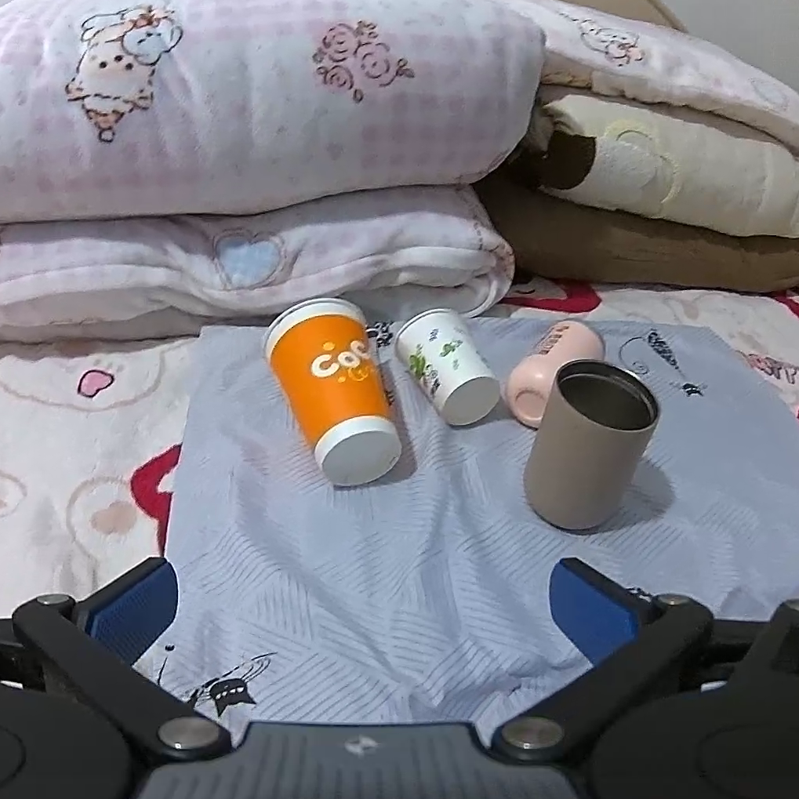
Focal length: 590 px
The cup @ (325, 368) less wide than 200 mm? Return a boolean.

true

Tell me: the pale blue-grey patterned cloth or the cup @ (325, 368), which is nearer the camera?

the pale blue-grey patterned cloth

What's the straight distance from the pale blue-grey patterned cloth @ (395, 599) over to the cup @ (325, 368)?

170 mm

